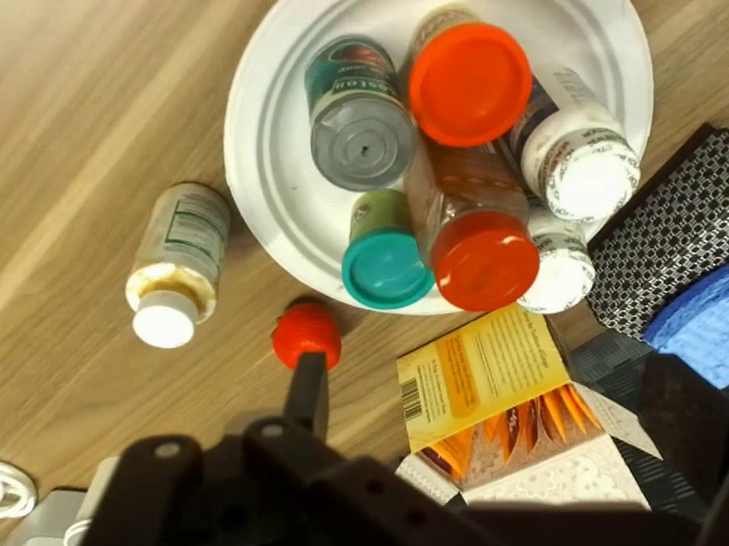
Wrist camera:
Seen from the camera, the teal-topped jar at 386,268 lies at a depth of 0.311 metres.
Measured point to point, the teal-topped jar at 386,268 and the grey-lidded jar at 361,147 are 0.082 metres apart.
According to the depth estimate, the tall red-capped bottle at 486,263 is 0.240 metres from the camera.
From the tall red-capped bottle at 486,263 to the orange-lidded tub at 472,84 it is 0.075 metres.
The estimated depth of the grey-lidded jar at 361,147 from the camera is 0.246 metres.
